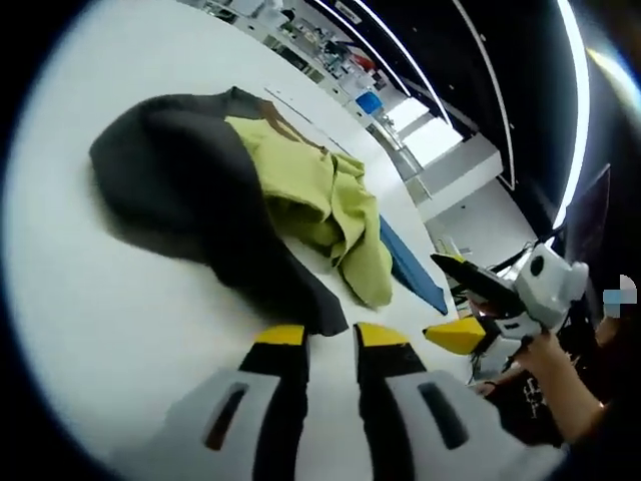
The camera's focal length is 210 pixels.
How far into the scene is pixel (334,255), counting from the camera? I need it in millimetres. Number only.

194

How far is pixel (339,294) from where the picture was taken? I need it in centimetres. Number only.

19.2

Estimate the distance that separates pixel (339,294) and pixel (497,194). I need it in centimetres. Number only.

570.5

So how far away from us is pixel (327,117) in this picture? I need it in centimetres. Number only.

51.7

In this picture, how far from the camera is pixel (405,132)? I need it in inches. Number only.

232.4

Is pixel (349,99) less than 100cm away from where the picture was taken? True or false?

False.

